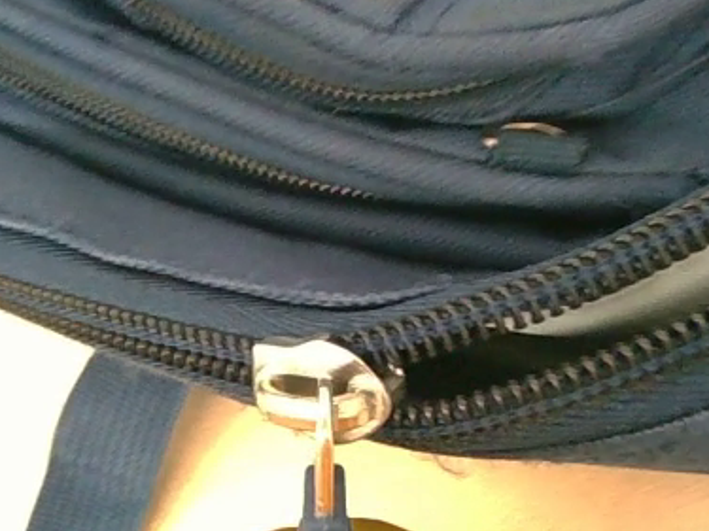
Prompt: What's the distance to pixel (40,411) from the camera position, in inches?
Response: 7.3 in

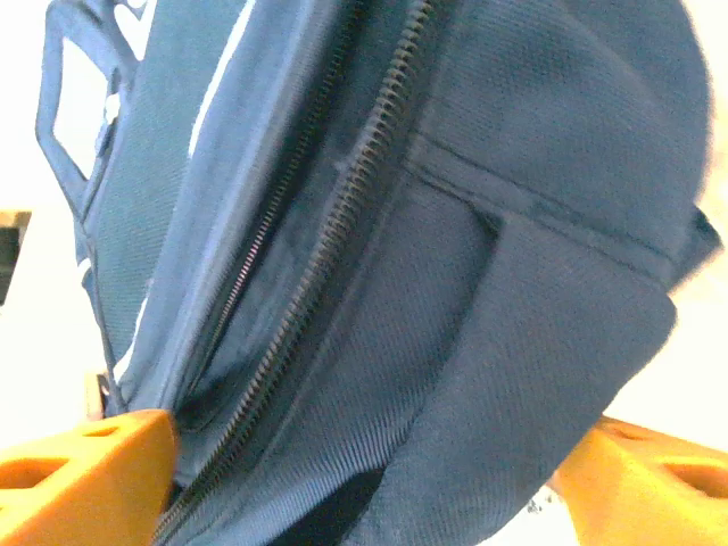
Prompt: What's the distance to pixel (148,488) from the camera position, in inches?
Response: 3.2 in

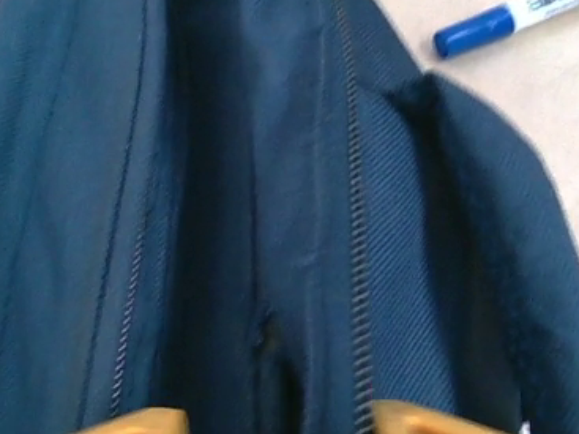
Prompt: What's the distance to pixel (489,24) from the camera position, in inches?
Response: 10.4 in

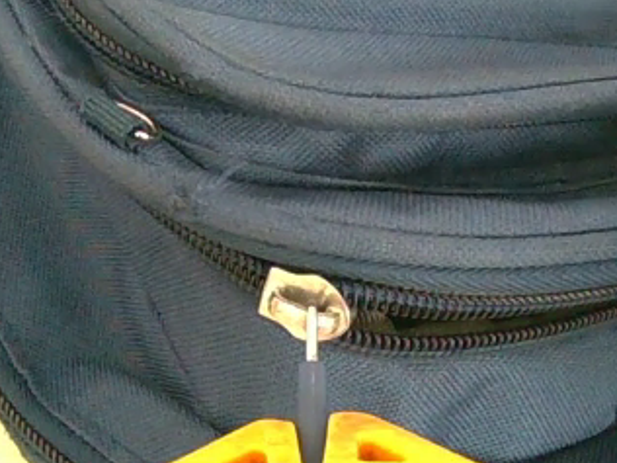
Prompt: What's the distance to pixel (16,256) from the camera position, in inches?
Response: 7.3 in

